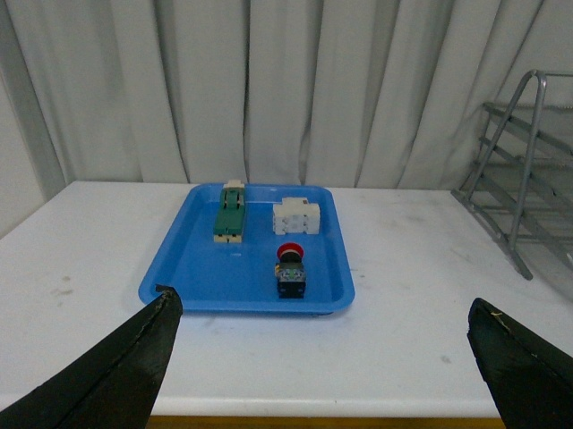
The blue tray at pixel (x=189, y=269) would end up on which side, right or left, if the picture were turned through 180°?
Right.

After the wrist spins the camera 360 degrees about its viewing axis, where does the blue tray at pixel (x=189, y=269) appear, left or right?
Left.

